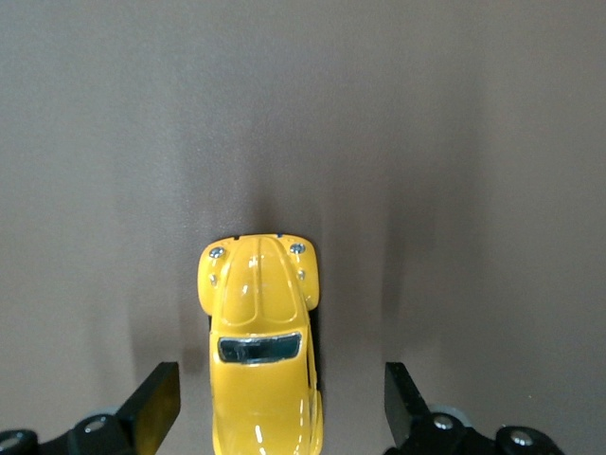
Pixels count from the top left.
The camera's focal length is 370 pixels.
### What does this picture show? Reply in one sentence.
A shiny yellow toy car sits on a plain grey surface between the two black jaws of a gripper.

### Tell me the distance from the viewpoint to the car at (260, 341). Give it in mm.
132

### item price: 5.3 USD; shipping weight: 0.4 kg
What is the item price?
5.3 USD

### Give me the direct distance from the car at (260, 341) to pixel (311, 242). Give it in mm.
47

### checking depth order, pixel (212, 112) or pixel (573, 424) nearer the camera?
pixel (212, 112)

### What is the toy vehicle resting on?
The toy car is on a smooth grey surface.

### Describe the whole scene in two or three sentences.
A glossy yellow toy car with rounded fenders and a dark windshield is seen from above on a grey surface. Two black gripper jaws with visible screws reach in from the bottom left and bottom right, one on each side of the car. The rest of the surface is empty, with some soft, dark streaks of shadow or reflection.

